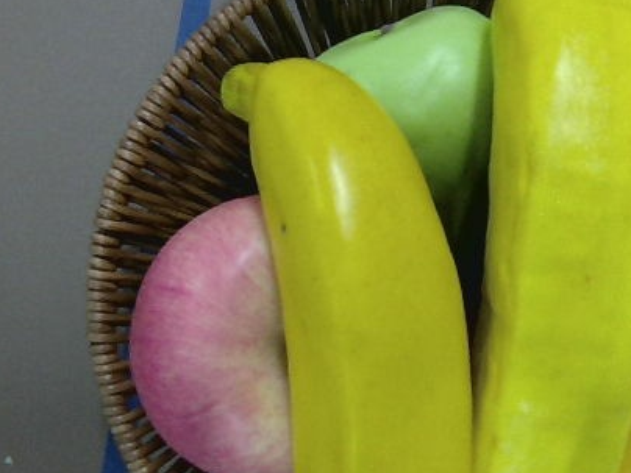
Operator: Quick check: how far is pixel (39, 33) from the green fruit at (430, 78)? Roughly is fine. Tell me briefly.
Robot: Approximately 0.15 meters.
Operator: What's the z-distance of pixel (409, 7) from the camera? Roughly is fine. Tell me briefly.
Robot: About 0.25 meters.
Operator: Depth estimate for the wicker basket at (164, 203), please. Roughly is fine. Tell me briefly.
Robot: The depth is 0.24 meters.
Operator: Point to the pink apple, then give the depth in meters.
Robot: (200, 359), 0.18 meters
